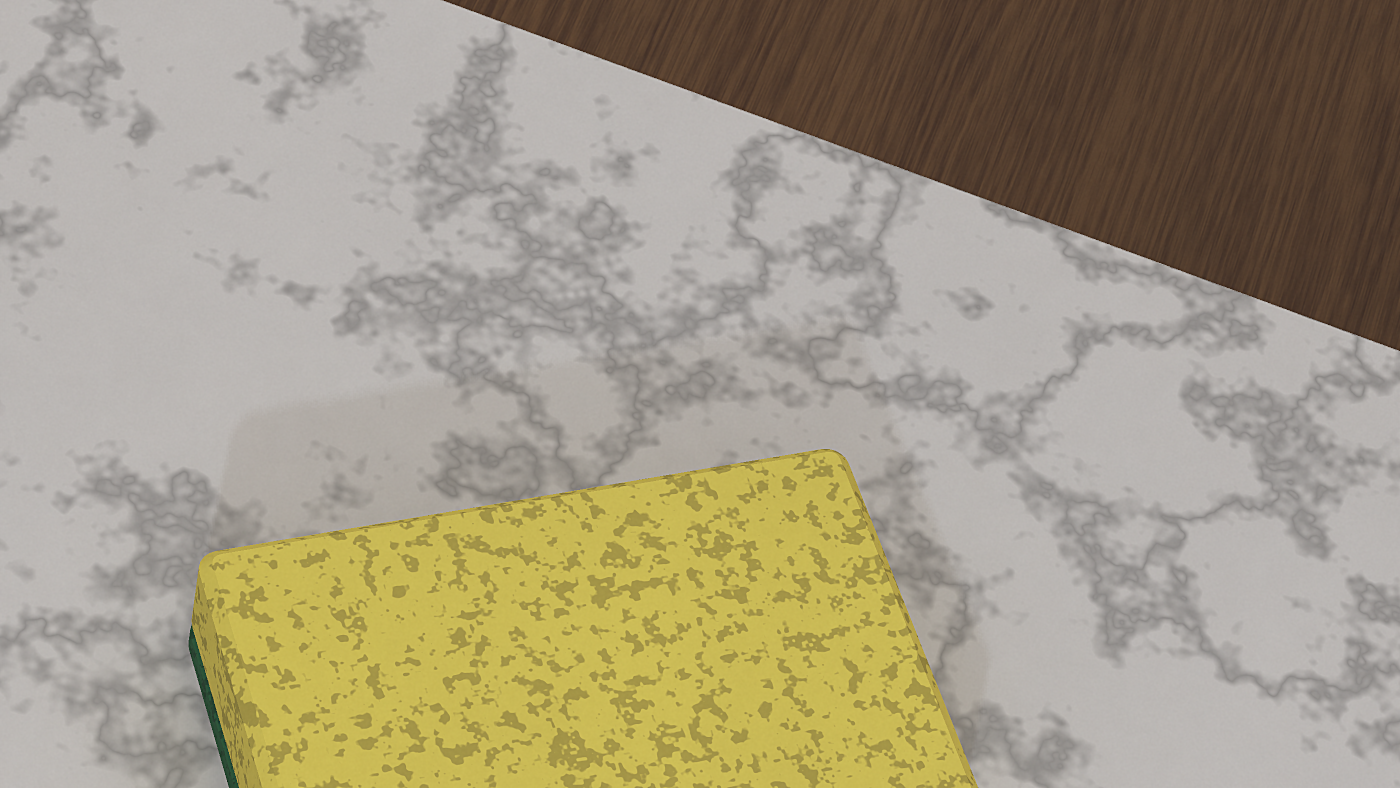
range to the surface at (1037, 593) (meters)	0.721
lens-to-surface at (511, 501) distance (meters)	0.684
the surface at (739, 353) depth from viewpoint (meters)	0.740
the surface at (608, 677) distance from the surface at (882, 203) (meters)	0.138
the surface at (882, 203) depth value (meters)	0.766
dist the surface at (511, 501) to the surface at (233, 762) (meters)	0.063
